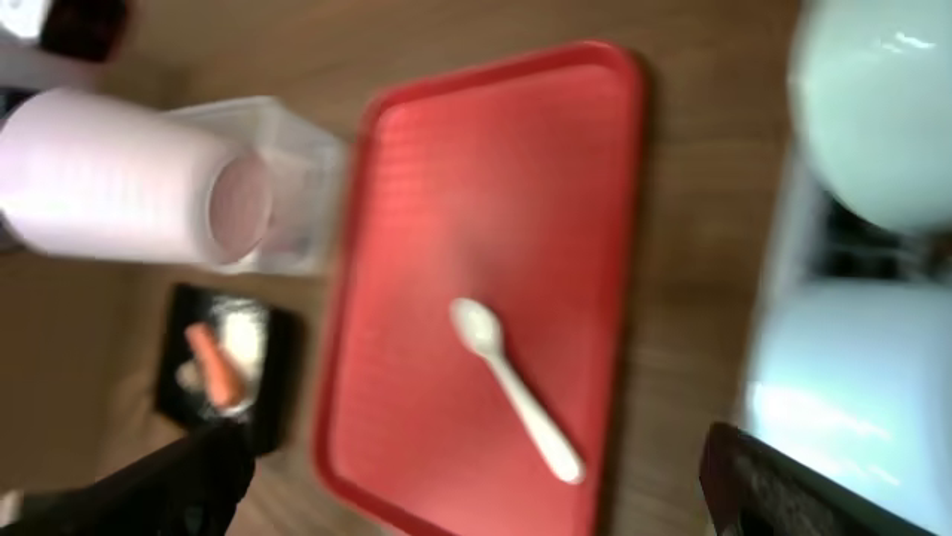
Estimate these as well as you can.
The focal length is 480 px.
How far from the tips of my gripper is the white spoon at pixel 473,319, in meters? Number only.
0.300
